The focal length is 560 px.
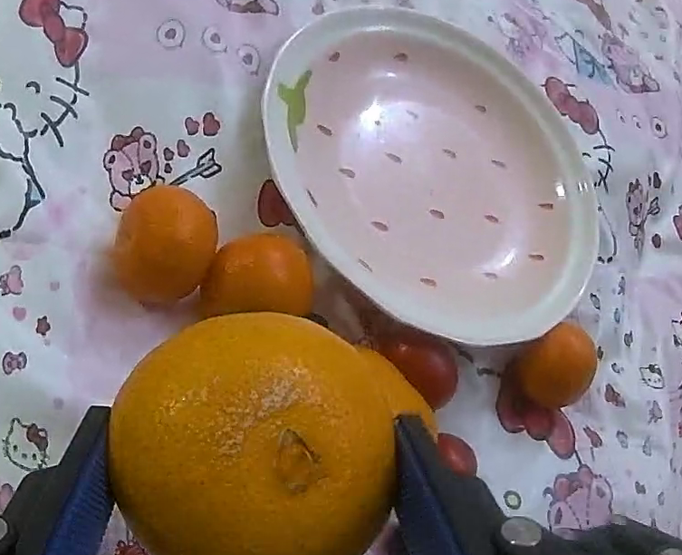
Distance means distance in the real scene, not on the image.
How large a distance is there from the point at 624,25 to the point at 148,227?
0.462 metres

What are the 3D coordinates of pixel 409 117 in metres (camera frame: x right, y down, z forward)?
(0.041, -0.090, 0.307)

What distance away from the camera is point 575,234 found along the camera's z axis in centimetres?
29.7

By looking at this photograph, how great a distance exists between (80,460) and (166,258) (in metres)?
0.114

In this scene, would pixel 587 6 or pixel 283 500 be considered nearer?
pixel 283 500

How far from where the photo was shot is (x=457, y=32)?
1.037 ft

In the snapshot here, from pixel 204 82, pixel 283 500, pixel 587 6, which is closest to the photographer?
pixel 283 500

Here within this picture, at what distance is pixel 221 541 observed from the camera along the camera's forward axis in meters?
0.087

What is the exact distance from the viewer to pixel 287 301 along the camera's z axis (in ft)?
0.694

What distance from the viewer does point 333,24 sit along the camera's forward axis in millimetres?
282

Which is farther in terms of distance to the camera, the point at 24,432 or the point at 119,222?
the point at 119,222

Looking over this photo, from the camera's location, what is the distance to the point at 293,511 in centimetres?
9.0

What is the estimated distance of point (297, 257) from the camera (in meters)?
0.217

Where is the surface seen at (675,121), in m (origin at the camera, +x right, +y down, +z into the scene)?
(0.282, -0.125, 0.391)

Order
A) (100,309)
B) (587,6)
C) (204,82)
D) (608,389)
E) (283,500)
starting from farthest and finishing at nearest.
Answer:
1. (587,6)
2. (608,389)
3. (204,82)
4. (100,309)
5. (283,500)

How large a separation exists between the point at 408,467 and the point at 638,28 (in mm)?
503

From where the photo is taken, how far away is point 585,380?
25.6 centimetres

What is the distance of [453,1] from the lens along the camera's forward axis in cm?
35.2

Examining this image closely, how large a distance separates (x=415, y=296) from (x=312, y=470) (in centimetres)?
16.8

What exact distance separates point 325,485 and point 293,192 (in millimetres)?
157

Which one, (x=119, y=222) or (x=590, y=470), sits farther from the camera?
(x=590, y=470)

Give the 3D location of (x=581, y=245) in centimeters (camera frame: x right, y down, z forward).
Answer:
(13.5, -1.8, 29.2)
